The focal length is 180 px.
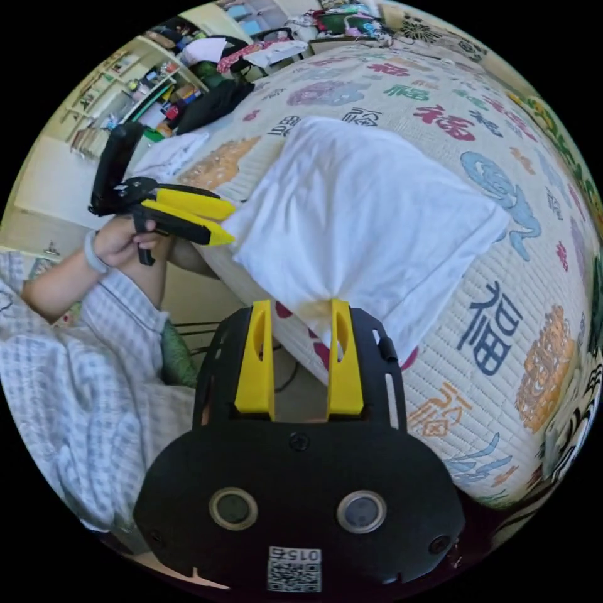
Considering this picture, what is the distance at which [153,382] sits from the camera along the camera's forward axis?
0.210 meters

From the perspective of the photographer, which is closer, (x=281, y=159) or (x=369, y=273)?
(x=369, y=273)

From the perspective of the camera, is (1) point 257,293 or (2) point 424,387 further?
(1) point 257,293

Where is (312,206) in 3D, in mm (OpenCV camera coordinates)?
(10, -108, 173)

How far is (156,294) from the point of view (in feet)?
0.865

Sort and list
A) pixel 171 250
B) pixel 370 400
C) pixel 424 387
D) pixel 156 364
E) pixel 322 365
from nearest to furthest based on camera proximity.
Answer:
pixel 370 400 → pixel 424 387 → pixel 322 365 → pixel 156 364 → pixel 171 250

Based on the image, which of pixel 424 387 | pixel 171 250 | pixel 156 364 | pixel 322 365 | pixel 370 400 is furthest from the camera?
pixel 171 250

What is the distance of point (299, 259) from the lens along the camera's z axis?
0.561 feet

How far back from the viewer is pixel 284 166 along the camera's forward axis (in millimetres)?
198

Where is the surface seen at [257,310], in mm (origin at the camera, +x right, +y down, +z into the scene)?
(-27, 2, 103)

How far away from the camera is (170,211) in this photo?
14.0cm

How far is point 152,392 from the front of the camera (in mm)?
198

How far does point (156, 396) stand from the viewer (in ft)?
0.648

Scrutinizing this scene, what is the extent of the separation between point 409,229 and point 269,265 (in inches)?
5.60

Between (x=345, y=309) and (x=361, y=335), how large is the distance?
0.023 meters

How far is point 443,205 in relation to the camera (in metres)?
0.127

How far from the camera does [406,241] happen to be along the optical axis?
14.1 centimetres

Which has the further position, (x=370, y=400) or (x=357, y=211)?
(x=357, y=211)

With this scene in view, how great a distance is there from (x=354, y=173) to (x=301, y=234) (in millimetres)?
95

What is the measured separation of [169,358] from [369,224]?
338 millimetres

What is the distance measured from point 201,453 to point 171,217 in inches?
7.92

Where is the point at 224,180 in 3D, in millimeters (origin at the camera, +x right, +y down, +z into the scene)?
(-129, -209, 233)
